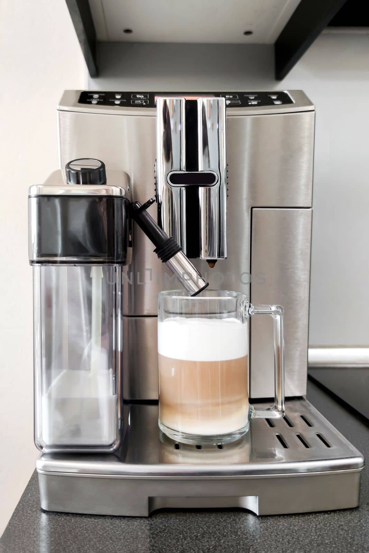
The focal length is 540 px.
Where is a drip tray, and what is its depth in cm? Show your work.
Position in the image: (211, 471)
Edges: (38, 480), (362, 460)
Span in the image = √((362 − 38)² + (480 − 460)²) = 325 px
Real span ≈ 25.1 cm
Distance = focal length × real span / span in the image = 540 × 25.1 / 325 = 41.7 cm
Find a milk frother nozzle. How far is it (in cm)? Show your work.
Position in the image: (168, 249)
Edges: (132, 202), (200, 291)
Span in the image = √((200 − 132)² + (291 − 202)²) = 112 px
Real span ≈ 9.3 cm
Distance = focal length × real span / span in the image = 540 × 9.3 / 112 = 44.8 cm
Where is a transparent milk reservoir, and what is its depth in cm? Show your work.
Position in the image: (77, 309)
Edges: (77, 449), (80, 161)
Span in the image = √((80 − 77)² + (449 − 161)²) = 288 px
Real span ≈ 22.9 cm
Distance = focal length × real span / span in the image = 540 × 22.9 / 288 = 42.9 cm
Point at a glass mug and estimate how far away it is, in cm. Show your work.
Position in the image: (211, 366)
Edges: (210, 443), (211, 290)
Span in the image = √((211 − 210)² + (443 − 290)²) = 153 px
Real span ≈ 13.1 cm
Distance = focal length × real span / span in the image = 540 × 13.1 / 153 = 46.2 cm
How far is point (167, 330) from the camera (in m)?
0.47
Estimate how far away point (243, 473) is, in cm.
41.8
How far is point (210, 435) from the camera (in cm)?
45.3
